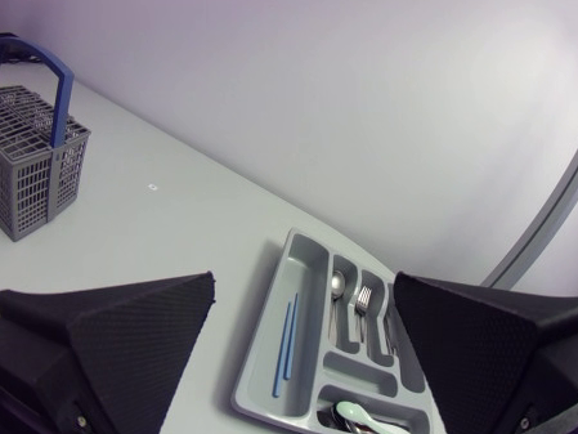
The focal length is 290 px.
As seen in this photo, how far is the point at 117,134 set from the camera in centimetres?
59.7

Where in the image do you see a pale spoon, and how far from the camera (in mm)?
[361,414], 293 mm

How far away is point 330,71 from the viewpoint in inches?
25.53

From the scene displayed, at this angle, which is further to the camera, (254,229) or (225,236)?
(254,229)

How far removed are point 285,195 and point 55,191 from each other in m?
0.588

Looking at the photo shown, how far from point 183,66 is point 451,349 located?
0.826 metres

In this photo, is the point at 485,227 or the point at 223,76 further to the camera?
the point at 485,227

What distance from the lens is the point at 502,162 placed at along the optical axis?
0.673 meters

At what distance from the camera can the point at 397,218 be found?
0.790 m

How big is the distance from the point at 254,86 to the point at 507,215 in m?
0.845

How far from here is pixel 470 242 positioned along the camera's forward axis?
789mm

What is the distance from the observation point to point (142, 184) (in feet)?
1.656

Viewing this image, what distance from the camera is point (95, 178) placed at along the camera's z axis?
439 mm

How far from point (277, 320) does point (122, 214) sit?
11.48 inches

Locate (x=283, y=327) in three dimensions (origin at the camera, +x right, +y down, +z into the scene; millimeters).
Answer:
(-9, 162, 407)

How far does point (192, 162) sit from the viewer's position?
0.685m

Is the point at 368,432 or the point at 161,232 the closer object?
the point at 368,432

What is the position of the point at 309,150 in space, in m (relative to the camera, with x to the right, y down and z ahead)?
(0.052, -0.173, 0.741)
